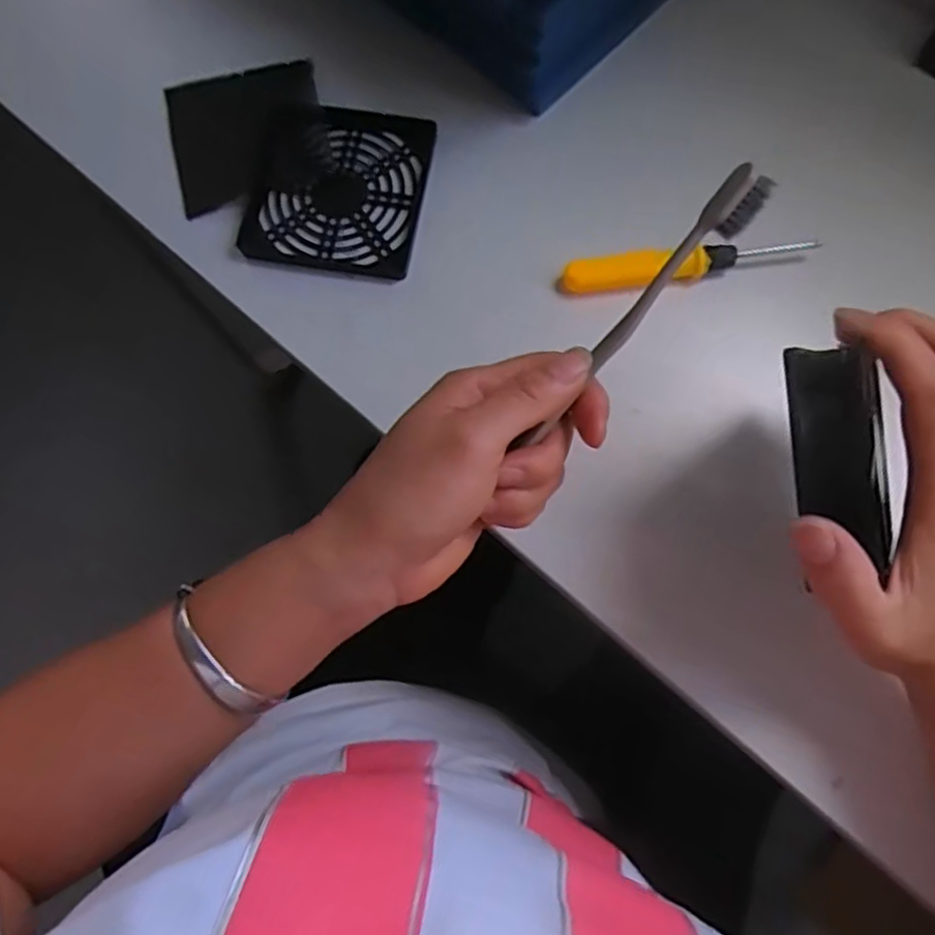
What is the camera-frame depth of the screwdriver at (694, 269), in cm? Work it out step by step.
Edge pixels: (556, 282), (820, 244)
Real size across the view ≈ 14.3 cm
Size in pixels = √((820 - 556)² + (282 - 244)²) = 267 px
Focal length ≈ 720 px
Depth = focal length · real size / size in pixels = 720 · 14.3 / 267 = 38.6 cm
